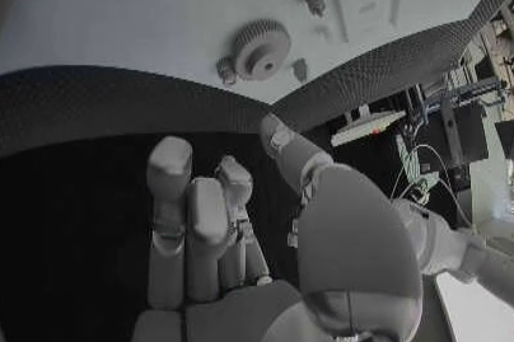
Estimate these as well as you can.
1. In this picture, how far from the camera is the large grey gear located at (263, 45) in centimetres?
approx. 13.6 centimetres
2. Do you know how wide the large grey gear located at (263, 45) is in centimetres?
approx. 5.6 centimetres
